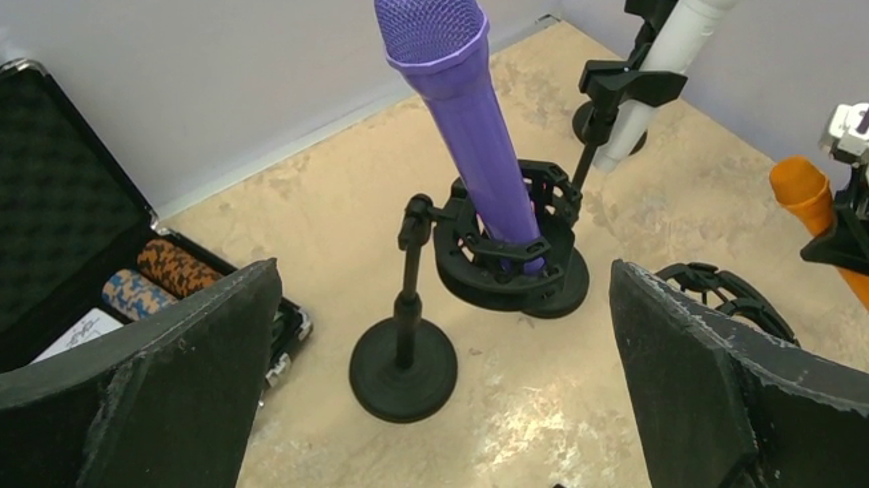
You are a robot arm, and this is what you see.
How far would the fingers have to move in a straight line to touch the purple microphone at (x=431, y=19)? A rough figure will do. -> 13 centimetres
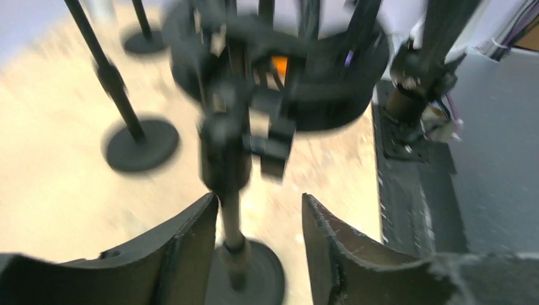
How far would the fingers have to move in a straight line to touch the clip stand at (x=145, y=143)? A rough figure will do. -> 32 centimetres
